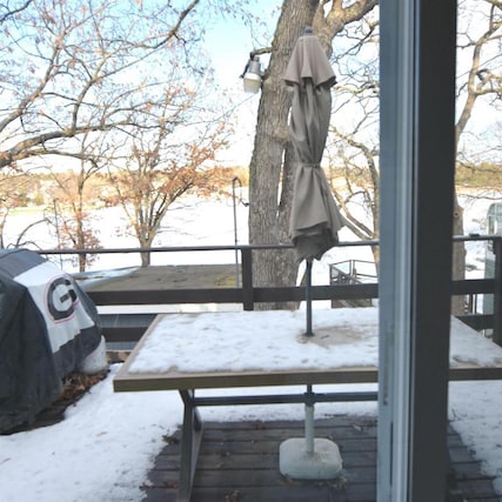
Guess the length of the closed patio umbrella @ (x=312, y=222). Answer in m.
2.57 m.

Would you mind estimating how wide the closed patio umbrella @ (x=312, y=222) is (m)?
0.28 m.

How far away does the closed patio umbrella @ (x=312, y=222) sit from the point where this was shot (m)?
2.85 m.

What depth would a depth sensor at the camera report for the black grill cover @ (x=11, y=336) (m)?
3.53 m.

